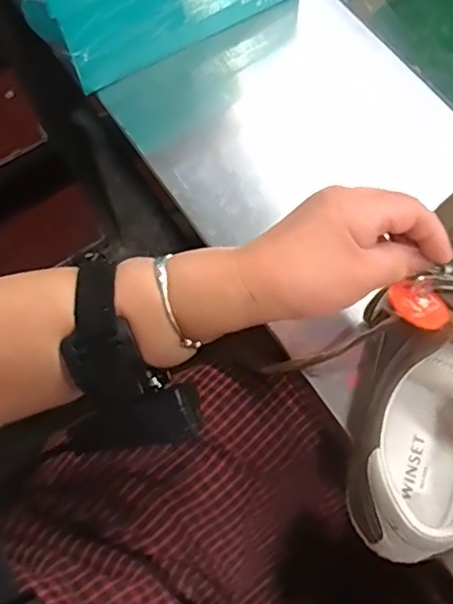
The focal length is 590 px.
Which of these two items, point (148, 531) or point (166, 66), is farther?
point (166, 66)

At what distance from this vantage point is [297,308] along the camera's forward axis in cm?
30.1

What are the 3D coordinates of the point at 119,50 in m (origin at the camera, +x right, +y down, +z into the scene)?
(-0.086, -0.204, 0.460)

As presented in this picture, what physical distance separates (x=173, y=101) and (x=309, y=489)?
365mm

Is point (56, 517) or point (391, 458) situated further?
point (56, 517)

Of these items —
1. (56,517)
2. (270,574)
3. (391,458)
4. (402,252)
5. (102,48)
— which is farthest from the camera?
(270,574)

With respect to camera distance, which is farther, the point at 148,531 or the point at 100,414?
the point at 148,531

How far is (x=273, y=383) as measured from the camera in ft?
1.49

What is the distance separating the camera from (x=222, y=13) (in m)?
0.48

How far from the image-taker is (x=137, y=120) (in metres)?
0.54

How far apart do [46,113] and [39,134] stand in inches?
8.88

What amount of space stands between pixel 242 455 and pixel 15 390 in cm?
18.3

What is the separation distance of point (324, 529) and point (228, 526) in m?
0.10

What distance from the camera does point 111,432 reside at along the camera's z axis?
33.6cm

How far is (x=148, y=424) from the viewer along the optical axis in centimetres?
33.3

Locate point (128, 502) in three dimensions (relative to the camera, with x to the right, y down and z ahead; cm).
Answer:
(-6.5, 13.4, 42.1)

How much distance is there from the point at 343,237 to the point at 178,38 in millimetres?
291

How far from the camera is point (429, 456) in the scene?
0.36m

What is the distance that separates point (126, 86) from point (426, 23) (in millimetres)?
290

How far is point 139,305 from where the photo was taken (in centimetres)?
30.8

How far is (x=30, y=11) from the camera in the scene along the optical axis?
39.0 cm

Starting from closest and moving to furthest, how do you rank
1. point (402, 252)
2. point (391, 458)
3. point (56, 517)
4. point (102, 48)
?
point (402, 252)
point (391, 458)
point (56, 517)
point (102, 48)

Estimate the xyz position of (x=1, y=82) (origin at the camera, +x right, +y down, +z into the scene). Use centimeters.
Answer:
(-33.3, -32.8, 86.2)
